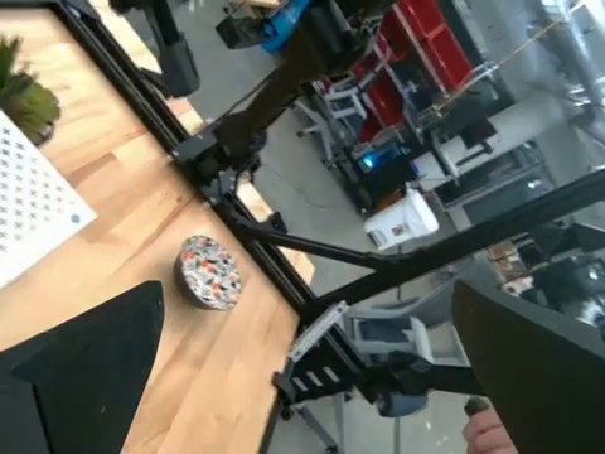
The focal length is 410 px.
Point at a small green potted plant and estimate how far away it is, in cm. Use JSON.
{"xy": [27, 101], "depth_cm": 46.0}
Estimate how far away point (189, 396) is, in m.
0.554
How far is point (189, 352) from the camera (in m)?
0.589
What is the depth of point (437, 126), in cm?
440.5
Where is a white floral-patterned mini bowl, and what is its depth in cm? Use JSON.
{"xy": [206, 270], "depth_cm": 66.8}
